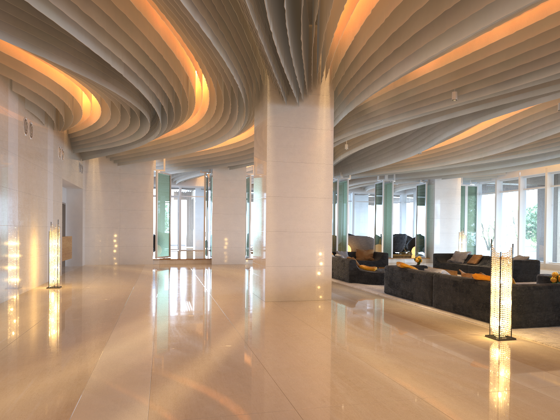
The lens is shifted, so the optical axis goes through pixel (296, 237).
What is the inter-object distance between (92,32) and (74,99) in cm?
751

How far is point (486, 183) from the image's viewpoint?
21.2 meters

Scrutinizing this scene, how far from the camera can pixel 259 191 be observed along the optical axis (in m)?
9.20

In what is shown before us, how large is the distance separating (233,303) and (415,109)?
16.4 ft

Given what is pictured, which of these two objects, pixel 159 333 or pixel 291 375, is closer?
pixel 291 375

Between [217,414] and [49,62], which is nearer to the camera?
[217,414]

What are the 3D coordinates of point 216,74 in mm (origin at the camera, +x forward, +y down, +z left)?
(7935, -2682, 1308)

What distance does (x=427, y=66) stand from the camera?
805 cm

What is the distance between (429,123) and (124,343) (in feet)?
24.5

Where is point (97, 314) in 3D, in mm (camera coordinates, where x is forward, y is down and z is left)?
(7133, 1128, 2929)

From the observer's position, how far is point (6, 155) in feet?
27.4

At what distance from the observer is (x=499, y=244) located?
799 inches

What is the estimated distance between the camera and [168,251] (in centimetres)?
1851

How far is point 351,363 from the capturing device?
4637 millimetres

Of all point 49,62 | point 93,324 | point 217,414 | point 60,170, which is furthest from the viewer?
point 60,170

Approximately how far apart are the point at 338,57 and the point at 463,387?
5610 mm

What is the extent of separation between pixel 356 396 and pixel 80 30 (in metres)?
5.22

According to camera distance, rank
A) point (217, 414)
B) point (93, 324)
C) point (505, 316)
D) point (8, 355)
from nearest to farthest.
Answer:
point (217, 414), point (8, 355), point (505, 316), point (93, 324)

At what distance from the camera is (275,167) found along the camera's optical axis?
8.64 m

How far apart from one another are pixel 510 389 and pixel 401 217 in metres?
24.8

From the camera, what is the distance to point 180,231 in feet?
81.4

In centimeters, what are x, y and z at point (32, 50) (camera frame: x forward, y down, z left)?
(620, -240, 338)

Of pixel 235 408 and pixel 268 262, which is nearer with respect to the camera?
pixel 235 408
